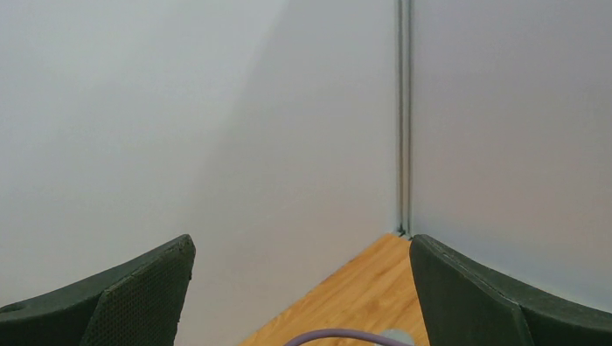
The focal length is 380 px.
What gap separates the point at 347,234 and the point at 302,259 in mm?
149

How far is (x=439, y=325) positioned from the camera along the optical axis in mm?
115

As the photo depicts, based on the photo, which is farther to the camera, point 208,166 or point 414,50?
point 414,50

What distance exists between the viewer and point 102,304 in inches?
3.16

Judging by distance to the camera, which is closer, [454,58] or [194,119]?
[194,119]

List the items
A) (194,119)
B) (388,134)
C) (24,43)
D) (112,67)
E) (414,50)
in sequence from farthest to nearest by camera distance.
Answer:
(388,134)
(414,50)
(194,119)
(112,67)
(24,43)

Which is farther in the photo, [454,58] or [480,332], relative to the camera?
[454,58]

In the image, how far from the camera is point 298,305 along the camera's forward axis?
82.3cm

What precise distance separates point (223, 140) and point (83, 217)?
23.4cm

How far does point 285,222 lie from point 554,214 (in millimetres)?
555

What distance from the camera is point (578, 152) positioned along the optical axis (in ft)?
2.315

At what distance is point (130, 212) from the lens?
1.768ft

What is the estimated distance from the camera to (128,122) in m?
0.511

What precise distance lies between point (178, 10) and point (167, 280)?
0.502 metres

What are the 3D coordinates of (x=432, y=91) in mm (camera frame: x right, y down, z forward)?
(289, -187, 876)

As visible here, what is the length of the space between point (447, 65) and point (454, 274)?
32.05 inches

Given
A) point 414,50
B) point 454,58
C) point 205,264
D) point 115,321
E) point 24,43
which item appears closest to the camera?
point 115,321

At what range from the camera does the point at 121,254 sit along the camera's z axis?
54.2 centimetres

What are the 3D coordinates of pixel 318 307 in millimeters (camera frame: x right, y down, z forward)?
(27, 293, 812)

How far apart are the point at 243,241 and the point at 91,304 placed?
2.074 feet

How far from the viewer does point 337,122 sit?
803mm

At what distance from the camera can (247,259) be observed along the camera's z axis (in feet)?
2.339

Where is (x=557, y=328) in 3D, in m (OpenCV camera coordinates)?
(0.043, 0.027, 0.063)
